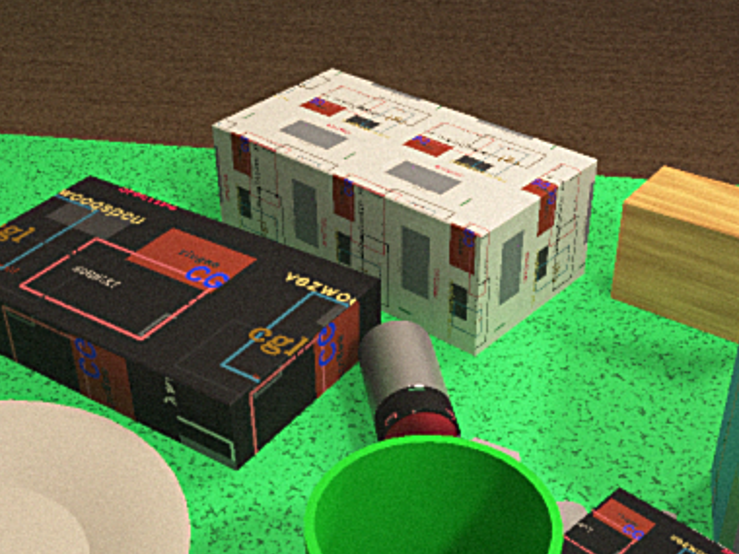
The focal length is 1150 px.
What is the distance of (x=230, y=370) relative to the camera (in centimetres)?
46.5

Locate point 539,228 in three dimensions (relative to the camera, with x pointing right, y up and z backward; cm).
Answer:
(7.7, 2.2, -53.2)

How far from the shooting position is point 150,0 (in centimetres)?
275.3

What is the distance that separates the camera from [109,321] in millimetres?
495

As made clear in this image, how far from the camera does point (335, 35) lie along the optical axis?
2546mm

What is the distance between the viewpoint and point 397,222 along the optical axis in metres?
0.526

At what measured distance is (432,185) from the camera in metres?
0.531

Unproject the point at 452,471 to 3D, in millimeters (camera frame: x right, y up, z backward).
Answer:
(26, -61, -363)

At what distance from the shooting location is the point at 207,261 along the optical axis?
0.534m

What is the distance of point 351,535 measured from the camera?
366mm

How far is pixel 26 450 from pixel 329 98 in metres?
0.251

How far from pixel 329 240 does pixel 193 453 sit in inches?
5.44
